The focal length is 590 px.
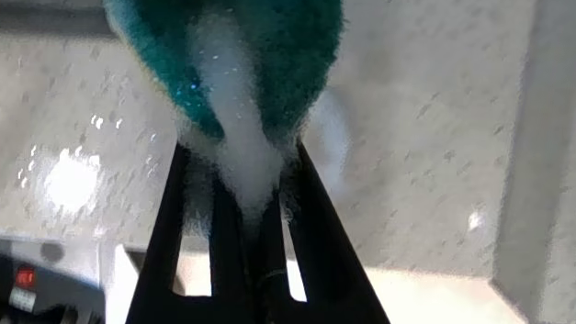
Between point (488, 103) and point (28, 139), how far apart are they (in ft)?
0.707

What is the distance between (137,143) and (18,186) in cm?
6.5

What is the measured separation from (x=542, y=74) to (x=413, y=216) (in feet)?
0.270

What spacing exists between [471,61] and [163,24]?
0.221m

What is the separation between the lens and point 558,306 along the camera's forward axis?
0.263m

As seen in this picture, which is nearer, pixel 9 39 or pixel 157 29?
pixel 157 29

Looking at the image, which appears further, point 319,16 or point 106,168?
point 106,168

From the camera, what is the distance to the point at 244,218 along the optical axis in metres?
0.098

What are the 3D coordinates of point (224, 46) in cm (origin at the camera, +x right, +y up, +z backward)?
(-1.0, 1.7, -8.9)

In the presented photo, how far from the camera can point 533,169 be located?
10.75 inches

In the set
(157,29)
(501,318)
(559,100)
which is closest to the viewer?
(157,29)

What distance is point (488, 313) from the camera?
1.236 meters

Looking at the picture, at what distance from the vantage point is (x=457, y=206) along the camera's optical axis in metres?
0.295

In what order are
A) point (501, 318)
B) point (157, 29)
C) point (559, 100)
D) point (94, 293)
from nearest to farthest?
point (157, 29) → point (559, 100) → point (94, 293) → point (501, 318)

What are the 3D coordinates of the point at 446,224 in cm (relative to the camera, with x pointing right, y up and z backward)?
(7.2, -2.9, -29.7)

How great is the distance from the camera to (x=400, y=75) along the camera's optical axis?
0.281 meters

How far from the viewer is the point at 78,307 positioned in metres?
1.031

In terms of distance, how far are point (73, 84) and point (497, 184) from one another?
0.203m

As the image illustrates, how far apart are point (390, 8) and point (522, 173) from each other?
0.093 metres

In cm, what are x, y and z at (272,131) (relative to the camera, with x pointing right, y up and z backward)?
(-0.3, 0.5, -9.4)

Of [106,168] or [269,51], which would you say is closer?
[269,51]

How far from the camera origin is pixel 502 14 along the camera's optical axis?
0.278 m

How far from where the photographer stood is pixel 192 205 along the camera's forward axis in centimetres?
10.1
